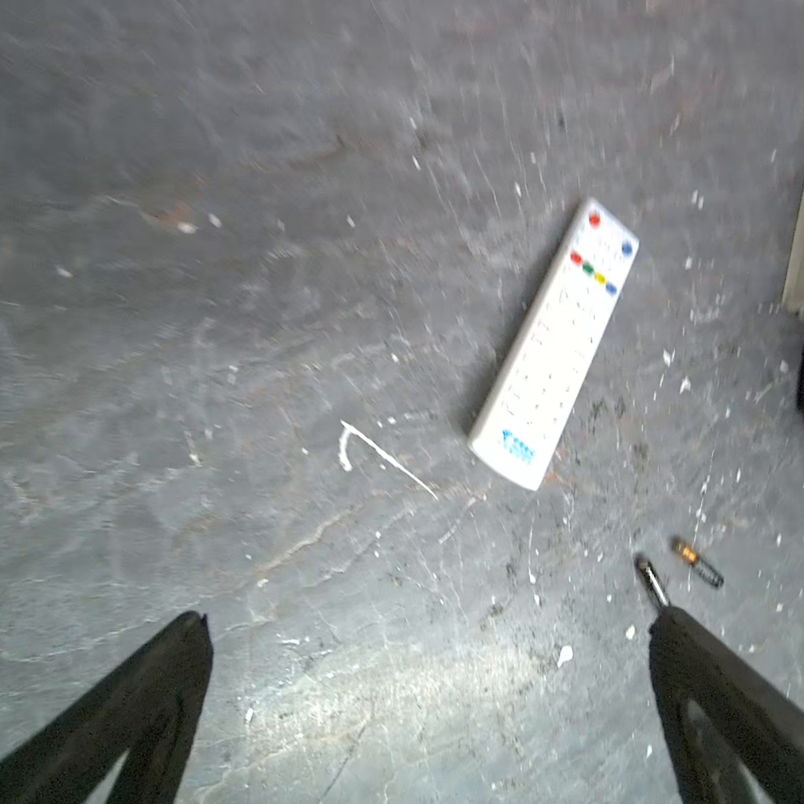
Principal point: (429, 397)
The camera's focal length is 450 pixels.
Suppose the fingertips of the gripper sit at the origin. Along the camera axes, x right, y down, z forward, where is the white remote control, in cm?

[5.5, -3.1, 17.1]

